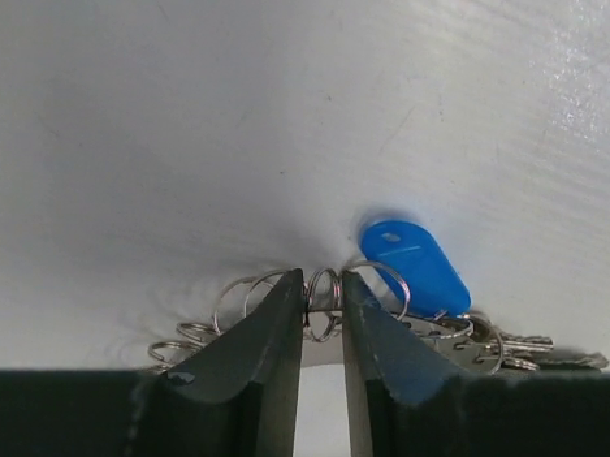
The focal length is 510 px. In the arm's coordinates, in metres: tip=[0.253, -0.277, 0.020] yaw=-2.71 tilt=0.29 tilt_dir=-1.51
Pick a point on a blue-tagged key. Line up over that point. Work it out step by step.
Blue-tagged key: at (399, 245)
Going straight down, the gripper lands at: (318, 265)
Offset right in the image ≈ 0.024 m
Offset up in the image ≈ 0.009 m
Image right, in the arm's axes = (cos(yaw), sin(yaw)) = (cos(-2.71), sin(-2.71)) = (-0.908, -0.418)
Image up, in the arm's axes = (-sin(yaw), cos(yaw)) = (0.418, -0.908)
Move = offset right × image right + offset up × image up = 0.024 × (-0.908, -0.418) + 0.009 × (0.418, -0.908) = (-0.018, -0.018) m
Goal = tip + move = (0.253, -0.277) + (-0.018, -0.018) = (0.235, -0.295) m
Distance to move = √((-0.018)² + (-0.018)²) = 0.025 m
Lined up before the move (within 0.02 m)? 0.025 ≥ 0.02, so no
